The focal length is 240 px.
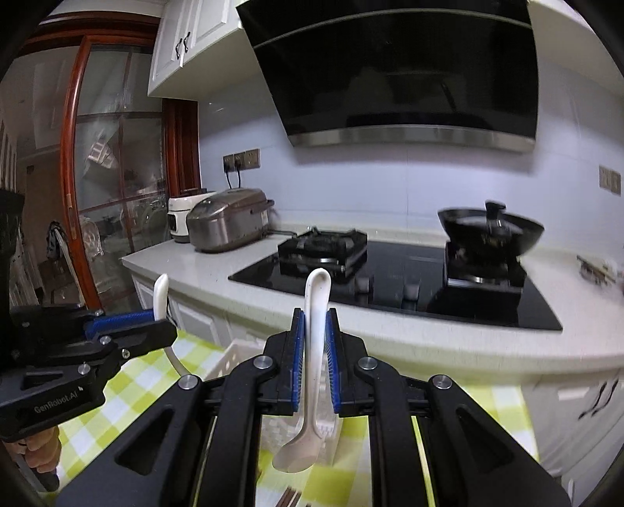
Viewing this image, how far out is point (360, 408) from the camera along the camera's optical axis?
0.216 feet

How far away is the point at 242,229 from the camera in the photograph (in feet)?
2.86

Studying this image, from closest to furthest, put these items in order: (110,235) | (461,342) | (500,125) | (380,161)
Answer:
(461,342)
(500,125)
(380,161)
(110,235)

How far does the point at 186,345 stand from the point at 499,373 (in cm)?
64.9

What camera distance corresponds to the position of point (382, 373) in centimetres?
7.4

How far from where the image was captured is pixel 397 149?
0.78 metres

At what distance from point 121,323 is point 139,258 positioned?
1011 millimetres

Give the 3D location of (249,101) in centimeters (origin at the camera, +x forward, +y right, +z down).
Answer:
(98.5, -31.9, -78.1)

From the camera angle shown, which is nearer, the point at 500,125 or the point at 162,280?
the point at 162,280

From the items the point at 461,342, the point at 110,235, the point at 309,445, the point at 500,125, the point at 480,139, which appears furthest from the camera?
the point at 110,235

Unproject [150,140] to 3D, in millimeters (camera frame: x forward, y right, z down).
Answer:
(1058, -969, -694)

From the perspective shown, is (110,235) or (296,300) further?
(110,235)

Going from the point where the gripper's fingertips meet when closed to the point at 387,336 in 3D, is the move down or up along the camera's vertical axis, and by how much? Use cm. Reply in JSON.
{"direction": "down", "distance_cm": 8.8}

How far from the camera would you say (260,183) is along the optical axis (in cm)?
110.8

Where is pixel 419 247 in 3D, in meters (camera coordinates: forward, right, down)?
(0.762, 0.357, -0.037)

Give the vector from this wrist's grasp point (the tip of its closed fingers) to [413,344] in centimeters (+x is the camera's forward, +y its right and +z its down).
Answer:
(20.5, 15.3, 9.7)

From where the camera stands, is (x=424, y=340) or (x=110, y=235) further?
(x=110, y=235)

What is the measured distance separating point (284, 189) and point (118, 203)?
93.6 cm

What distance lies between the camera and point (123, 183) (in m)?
0.97

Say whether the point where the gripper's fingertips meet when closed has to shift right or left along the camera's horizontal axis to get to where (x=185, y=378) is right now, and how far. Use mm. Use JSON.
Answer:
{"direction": "left", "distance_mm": 45}

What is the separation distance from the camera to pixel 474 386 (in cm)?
31.3

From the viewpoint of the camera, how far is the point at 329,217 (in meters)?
1.00

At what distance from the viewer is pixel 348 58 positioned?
1.739 ft

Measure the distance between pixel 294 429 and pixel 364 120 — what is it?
0.82 m

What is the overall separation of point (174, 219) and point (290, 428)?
107.2 centimetres

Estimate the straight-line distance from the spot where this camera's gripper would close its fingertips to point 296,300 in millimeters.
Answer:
367

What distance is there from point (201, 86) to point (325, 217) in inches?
38.29
